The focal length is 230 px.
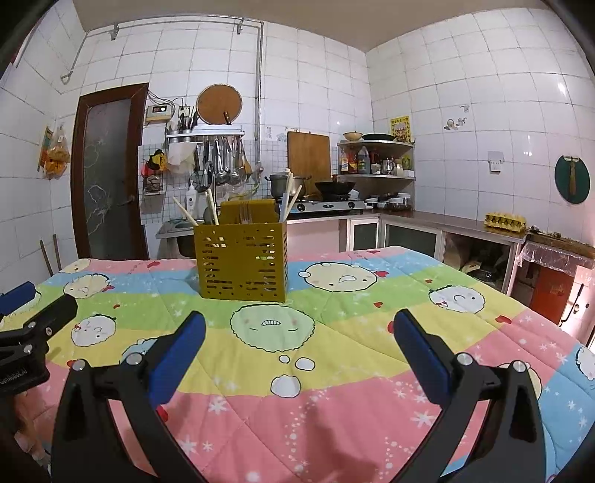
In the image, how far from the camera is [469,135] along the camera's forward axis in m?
1.314

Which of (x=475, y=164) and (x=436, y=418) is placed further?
(x=475, y=164)

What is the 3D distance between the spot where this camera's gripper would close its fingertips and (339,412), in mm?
112

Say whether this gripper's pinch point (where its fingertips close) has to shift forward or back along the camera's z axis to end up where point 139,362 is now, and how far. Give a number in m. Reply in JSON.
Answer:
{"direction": "back", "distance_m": 0.071}

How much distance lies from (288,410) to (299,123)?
81.10 inches

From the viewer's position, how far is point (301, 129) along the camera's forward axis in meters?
1.848

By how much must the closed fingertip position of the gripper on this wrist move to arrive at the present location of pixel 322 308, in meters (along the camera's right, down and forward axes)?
(0.035, 0.060, 0.203)

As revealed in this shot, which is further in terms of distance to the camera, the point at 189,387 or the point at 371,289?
the point at 371,289

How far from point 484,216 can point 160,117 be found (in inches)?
101.17

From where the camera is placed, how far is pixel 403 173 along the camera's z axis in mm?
1866

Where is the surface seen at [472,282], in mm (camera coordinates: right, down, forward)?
(318, 72, 326)

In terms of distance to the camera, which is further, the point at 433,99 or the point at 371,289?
the point at 433,99

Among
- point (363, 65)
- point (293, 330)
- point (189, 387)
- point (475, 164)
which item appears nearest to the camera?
point (189, 387)

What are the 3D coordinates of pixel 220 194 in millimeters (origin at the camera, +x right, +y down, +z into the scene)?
(-578, -369, 1606)

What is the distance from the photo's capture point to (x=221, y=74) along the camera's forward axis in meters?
1.411

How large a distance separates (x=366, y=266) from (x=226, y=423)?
16.48 inches

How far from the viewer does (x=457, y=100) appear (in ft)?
4.265

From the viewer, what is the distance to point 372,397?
0.163m

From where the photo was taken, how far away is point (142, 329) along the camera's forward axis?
257 millimetres

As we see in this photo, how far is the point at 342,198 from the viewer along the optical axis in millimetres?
1679

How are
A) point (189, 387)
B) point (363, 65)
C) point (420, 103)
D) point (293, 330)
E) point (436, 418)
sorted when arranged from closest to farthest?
point (436, 418), point (189, 387), point (293, 330), point (420, 103), point (363, 65)

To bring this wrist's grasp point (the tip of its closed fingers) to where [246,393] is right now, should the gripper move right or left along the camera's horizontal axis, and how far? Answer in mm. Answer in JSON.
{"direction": "left", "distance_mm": 49}

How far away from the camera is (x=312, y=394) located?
0.175 metres

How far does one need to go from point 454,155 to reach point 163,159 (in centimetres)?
223.2

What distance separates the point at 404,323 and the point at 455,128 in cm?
209.3

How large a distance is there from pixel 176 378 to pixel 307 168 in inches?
78.11

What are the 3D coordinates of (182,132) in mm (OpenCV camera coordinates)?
(-816, -790, 1331)
